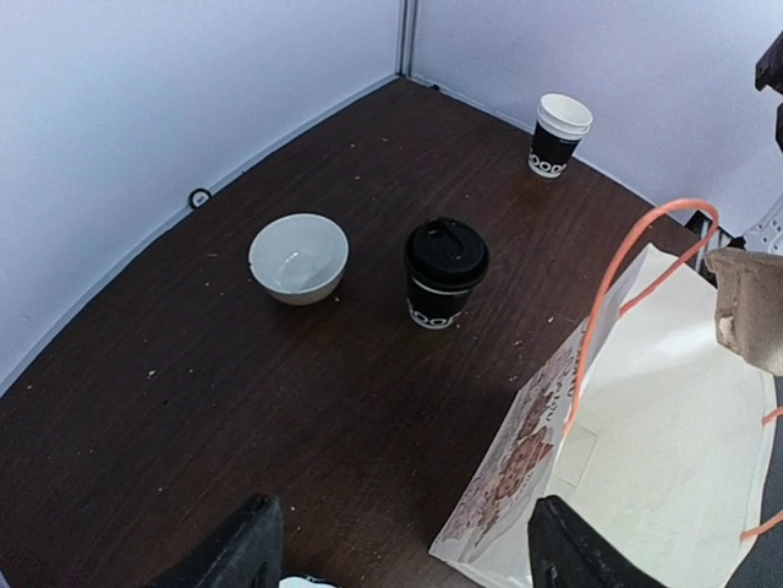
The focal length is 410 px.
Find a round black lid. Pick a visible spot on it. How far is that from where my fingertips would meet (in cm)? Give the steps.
Where the fingertips would meet: pixel (407, 519), depth ~ 9.3 cm
Round black lid: pixel (447, 256), depth ~ 39.8 cm
Forward = object depth - fingertip depth = 39.8 - 9.3 = 30.5 cm
Right of the fingertips ~ 4.2 cm
Down from the fingertips ~ -10.1 cm
Distance = sqrt(forward**2 + right**2 + down**2) = sqrt(30.5**2 + 4.2**2 + (-10.1)**2) = 32.4 cm
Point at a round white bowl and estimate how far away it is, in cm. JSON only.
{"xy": [297, 257], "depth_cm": 50.5}
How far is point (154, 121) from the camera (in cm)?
46.0
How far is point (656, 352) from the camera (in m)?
0.279
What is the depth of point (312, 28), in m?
0.583
